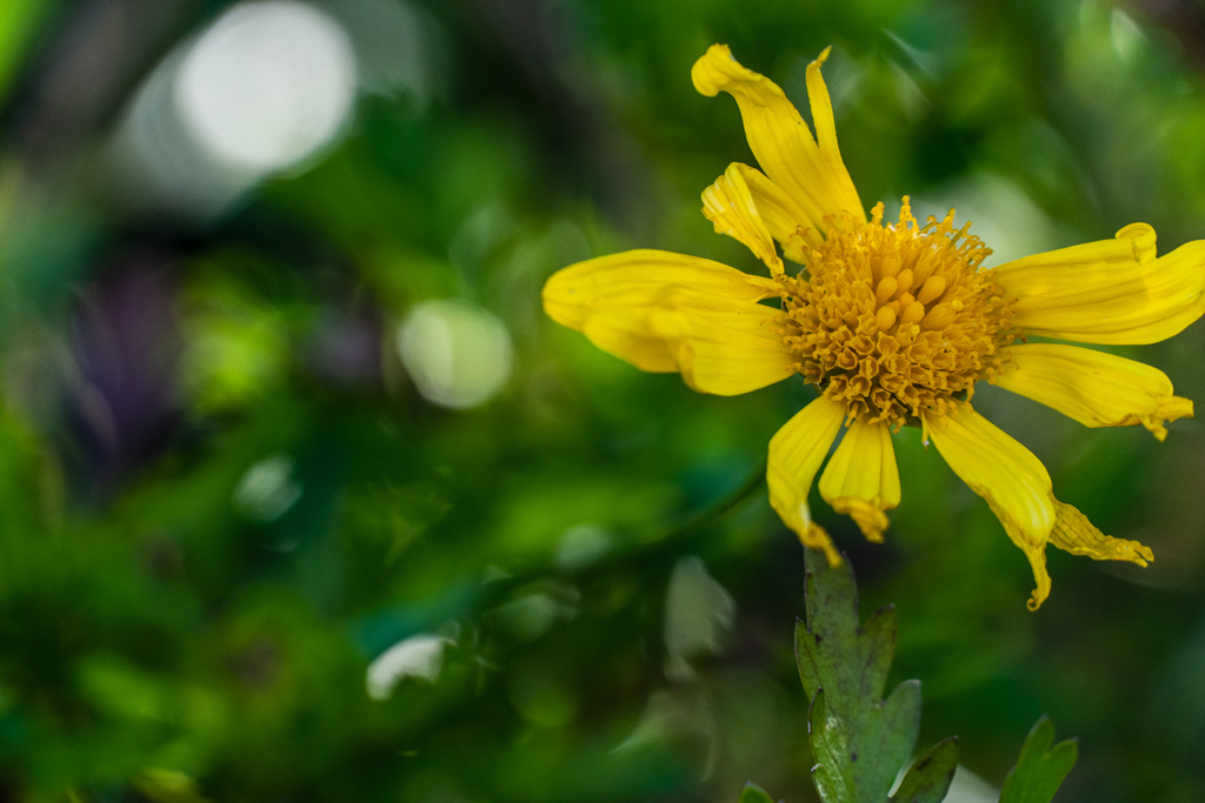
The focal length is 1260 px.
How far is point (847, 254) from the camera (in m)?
0.099
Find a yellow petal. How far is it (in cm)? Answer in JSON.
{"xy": [673, 318], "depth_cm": 8.7}
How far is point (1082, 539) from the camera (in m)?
0.093
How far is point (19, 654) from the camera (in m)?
0.124
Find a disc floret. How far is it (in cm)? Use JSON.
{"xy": [897, 316], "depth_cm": 9.9}
